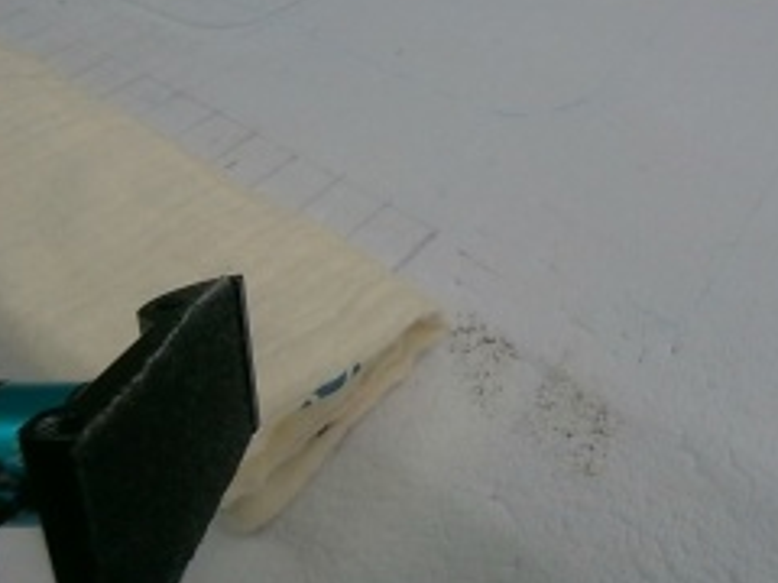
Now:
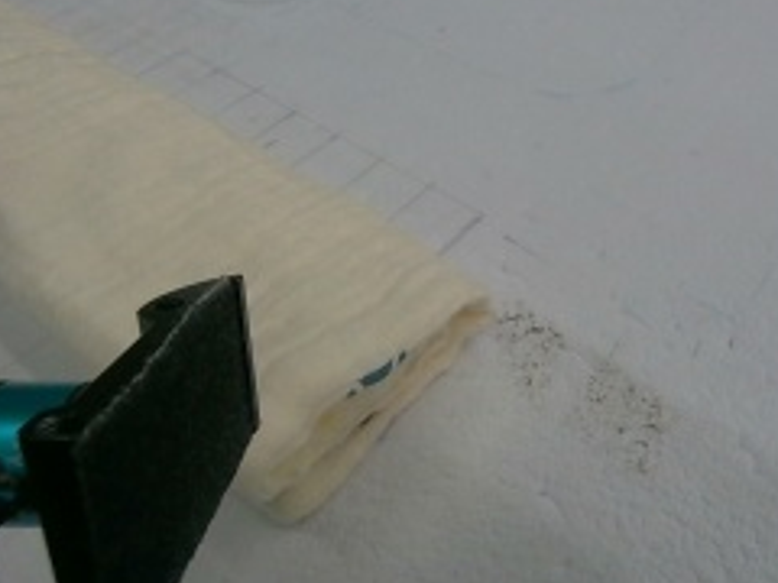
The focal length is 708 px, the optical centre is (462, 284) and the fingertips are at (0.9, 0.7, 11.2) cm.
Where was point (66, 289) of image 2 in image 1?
[30, 309]
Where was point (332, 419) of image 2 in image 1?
[288, 429]
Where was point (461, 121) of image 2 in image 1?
[417, 140]
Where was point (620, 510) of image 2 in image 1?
[568, 511]
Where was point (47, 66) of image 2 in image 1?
[14, 89]
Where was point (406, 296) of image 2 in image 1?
[362, 310]
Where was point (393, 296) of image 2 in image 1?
[349, 311]
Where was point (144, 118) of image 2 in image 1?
[108, 141]
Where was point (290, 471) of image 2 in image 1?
[247, 480]
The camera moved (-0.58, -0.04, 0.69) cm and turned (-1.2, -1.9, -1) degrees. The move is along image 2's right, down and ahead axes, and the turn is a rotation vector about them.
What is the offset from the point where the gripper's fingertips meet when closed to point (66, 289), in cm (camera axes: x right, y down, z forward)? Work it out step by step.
Same point in image 1: (30, 309)
Lens distortion: small
Corrected for the turn = (30, 309) rotated by (1.2, 1.9, 1) degrees = (62, 287)
Parallax in x = 62 - 66 = -4 px, too small to triangulate
Depth by eye ≈ 16.7 cm
Right of the camera = (x - centre x) · depth / focal length = (66 - 462) · 16.7 / 708 = -9.3 cm
Down from the camera = (y - centre y) · depth / focal length = (289 - 284) · 16.7 / 708 = 0.1 cm
Offset = (right, down, depth) - fingertips = (-9.3, 0.1, 16.7) - (0.9, 0.7, 11.2) = (-10.2, -0.6, 5.5) cm
If I closed now, would that point be between the fingertips? no
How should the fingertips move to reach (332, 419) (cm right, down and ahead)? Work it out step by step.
Same point in image 1: (288, 429)
Lens distortion: small
Corrected for the turn = (288, 429) rotated by (1.2, 1.9, 1) degrees = (311, 410)
Parallax in x = 311 - 332 = -21 px
Pixels from centre = 311 - 462 = -151 px
Depth = (focal length · move right - pixels from centre · move ahead) / parallax = (708 · (-0.58) - (-151) · 0.69) / (-21) = (-410.64 - (-104.19)) / (-21) = -306.45 / (-21) = 14.6 cm
Right of the camera = (x - centre x) · depth / focal length = (332 - 462) · 14.6 / 708 = -2.7 cm
Down from the camera = (y - centre y) · depth / focal length = (419 - 284) · 14.6 / 708 = 2.8 cm
Offset = (right, down, depth) - fingertips = (-2.7, 2.8, 14.6) - (0.9, 0.7, 11.2) = (-3.6, 2.1, 3.4) cm
If I closed now, would that point be between the fingertips? no
